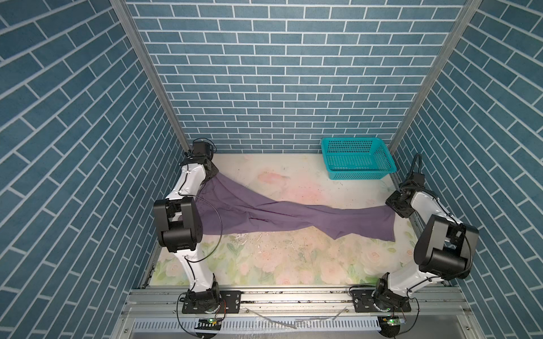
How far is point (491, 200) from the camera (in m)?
0.659
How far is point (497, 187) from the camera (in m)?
0.644
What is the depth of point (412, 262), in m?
0.555
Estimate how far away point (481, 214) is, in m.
0.693
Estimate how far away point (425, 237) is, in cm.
49.1
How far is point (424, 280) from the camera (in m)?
0.530
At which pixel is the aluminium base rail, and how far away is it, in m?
(444, 315), 0.773 m
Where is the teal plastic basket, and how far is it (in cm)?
(343, 158), 121.6 cm
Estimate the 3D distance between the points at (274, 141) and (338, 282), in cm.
76.7
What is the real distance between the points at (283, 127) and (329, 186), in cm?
40.0
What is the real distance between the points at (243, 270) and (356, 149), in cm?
87.8
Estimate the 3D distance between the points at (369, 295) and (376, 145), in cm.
77.2
